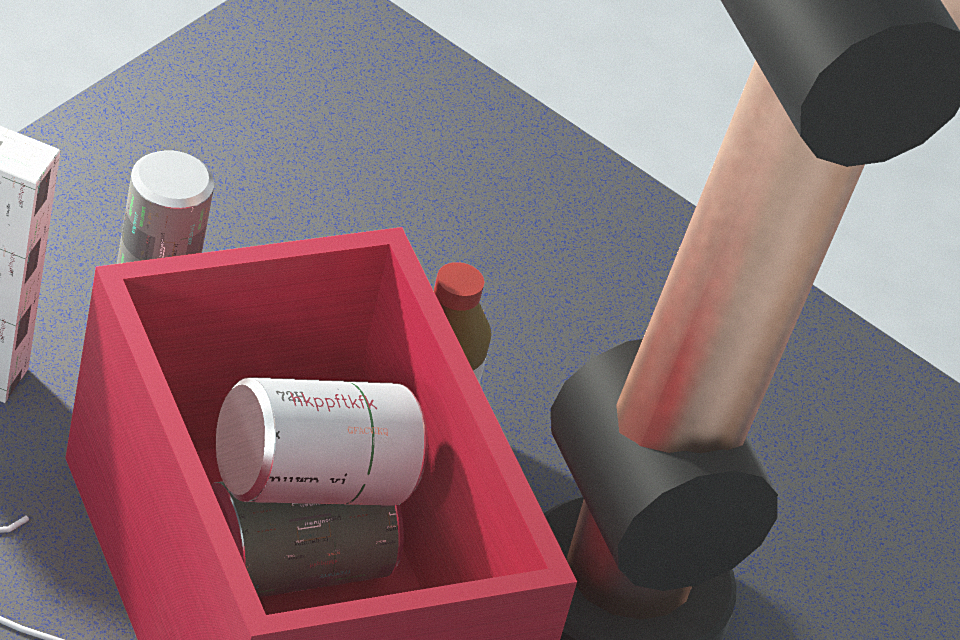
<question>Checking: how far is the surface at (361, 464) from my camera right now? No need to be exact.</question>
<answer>about 2.4 metres</answer>
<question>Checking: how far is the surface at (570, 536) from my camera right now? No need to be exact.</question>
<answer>about 2.6 metres</answer>
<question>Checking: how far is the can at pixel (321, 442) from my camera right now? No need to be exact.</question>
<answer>about 2.4 metres</answer>
